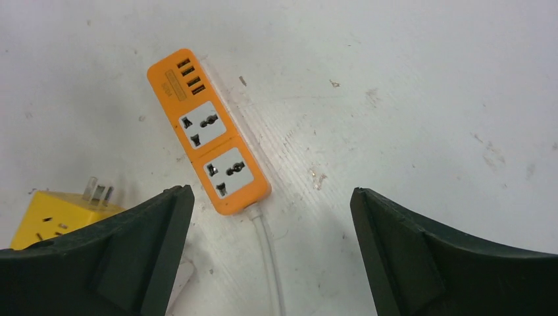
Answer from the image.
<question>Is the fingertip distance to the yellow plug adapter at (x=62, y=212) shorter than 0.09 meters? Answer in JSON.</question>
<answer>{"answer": false}</answer>
